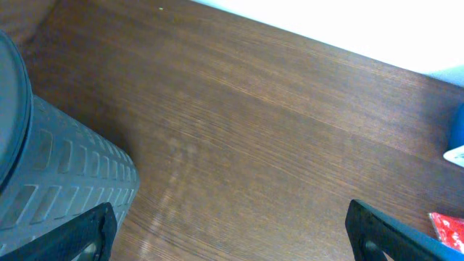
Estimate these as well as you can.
lateral correction for the grey ribbed container near (59, 180) ... left: 5.2in
fingertip advance needed to reach the grey ribbed container near (59, 180) ... 2.8in
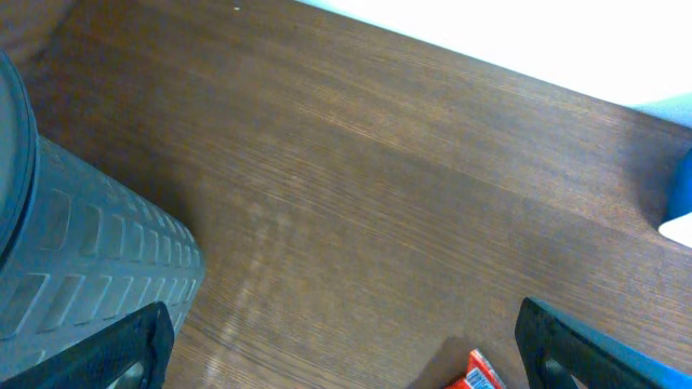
lateral correction for the grey basket near (76, 259) ... left: 5.2in
fingertip advance needed to reach the grey basket near (76, 259) ... 2.6in
